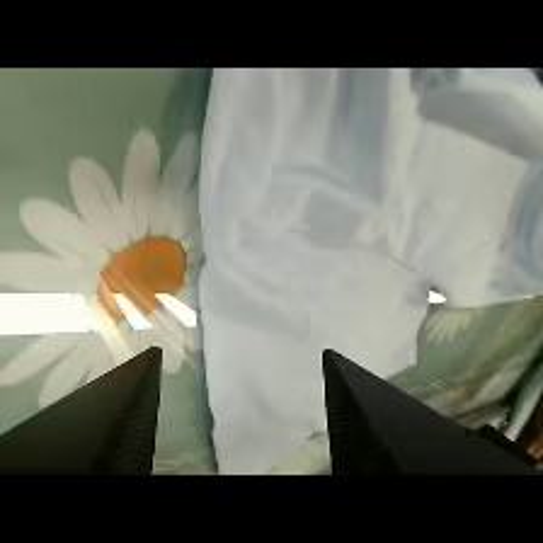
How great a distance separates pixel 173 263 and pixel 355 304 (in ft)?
0.483

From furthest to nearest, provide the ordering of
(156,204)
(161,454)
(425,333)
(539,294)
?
1. (539,294)
2. (425,333)
3. (161,454)
4. (156,204)

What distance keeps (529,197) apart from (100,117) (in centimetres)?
35.5

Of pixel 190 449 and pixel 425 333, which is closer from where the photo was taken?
pixel 190 449

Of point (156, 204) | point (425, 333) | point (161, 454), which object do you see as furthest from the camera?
point (425, 333)

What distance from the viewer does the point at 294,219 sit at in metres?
0.264

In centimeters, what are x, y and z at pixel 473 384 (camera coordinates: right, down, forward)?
(22.5, 10.5, 59.3)

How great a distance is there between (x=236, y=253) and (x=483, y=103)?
0.175 meters

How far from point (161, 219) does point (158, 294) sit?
0.033m

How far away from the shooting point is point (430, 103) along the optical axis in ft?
0.945

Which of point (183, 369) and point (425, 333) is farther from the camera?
point (425, 333)

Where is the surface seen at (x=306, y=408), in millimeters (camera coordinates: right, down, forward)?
(34, 80, 367)

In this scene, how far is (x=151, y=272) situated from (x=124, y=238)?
0.069 feet

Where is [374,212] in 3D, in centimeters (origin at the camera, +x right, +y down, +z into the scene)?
(6.3, -3.6, 30.5)

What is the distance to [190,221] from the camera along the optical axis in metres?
0.223

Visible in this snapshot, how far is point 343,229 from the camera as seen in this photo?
29.4cm

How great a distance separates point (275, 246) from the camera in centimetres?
26.4

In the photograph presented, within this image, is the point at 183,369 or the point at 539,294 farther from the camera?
the point at 539,294

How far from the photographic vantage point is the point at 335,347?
35.3 centimetres

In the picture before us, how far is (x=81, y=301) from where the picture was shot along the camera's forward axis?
0.208 meters

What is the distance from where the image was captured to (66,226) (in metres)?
0.189

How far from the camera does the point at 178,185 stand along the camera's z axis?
211 mm

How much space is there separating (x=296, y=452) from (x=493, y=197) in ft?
0.706
